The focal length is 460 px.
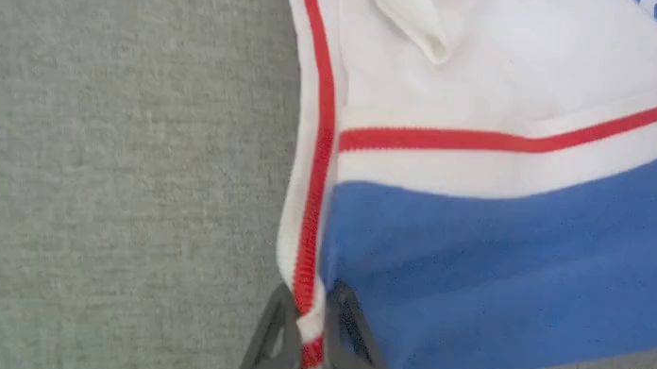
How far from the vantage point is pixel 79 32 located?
0.426 ft

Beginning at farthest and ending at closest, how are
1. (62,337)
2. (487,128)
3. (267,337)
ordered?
(487,128) > (62,337) > (267,337)

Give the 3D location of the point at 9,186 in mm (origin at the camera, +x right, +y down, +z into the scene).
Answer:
(-81, 0, 118)

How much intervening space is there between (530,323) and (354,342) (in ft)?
0.318

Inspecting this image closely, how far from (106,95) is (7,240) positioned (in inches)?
1.79

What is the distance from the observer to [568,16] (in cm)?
17.1

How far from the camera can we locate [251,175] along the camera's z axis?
0.137 m

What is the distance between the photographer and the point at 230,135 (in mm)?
137

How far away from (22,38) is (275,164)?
75 millimetres

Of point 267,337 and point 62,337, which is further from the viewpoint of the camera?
point 62,337

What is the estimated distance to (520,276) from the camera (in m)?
0.152

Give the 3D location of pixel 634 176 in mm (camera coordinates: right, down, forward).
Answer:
(111, -3, 168)

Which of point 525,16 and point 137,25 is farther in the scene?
point 525,16

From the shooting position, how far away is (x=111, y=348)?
0.393ft

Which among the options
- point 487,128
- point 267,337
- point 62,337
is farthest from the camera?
point 487,128

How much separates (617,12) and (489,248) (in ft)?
0.363

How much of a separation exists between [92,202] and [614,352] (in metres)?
0.184

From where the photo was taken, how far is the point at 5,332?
0.114m

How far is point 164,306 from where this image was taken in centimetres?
12.5

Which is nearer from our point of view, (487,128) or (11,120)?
(11,120)

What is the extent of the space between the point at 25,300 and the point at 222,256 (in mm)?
51

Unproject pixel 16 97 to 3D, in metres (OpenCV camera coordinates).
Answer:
(-0.081, -0.023, 0.122)

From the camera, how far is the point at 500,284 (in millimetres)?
148
